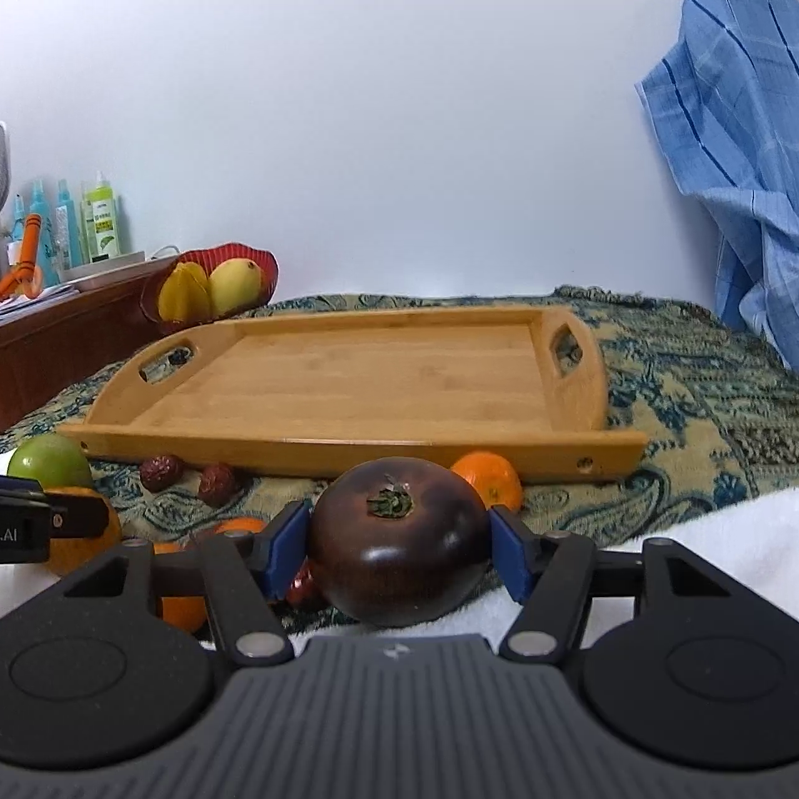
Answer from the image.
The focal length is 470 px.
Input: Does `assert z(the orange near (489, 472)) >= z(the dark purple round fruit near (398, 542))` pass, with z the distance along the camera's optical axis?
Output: yes
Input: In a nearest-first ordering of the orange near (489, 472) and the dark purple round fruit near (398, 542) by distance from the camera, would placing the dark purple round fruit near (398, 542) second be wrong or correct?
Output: wrong
